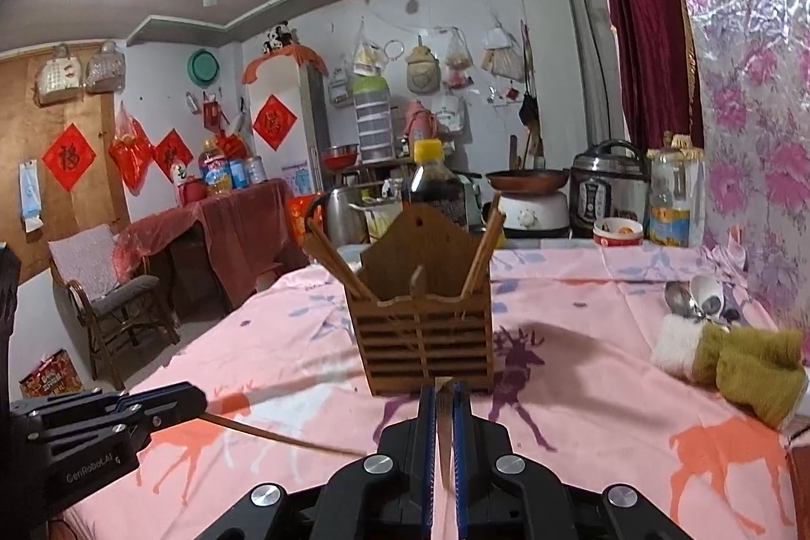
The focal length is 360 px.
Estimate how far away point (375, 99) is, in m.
2.040
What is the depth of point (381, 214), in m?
1.082
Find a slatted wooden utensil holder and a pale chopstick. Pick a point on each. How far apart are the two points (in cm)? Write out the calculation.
Slatted wooden utensil holder: pixel (420, 332), depth ≈ 36.3 cm
Pale chopstick: pixel (241, 428), depth ≈ 34.9 cm
Offset across the image ≈ 23.9 cm
Depth offset = 36.3 − 34.9 = 1.4 cm
Straight-line distance = √(offset across the image² + depth offset²) = √(23.9² + 1.4²) = 23.9 cm
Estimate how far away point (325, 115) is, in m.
2.443
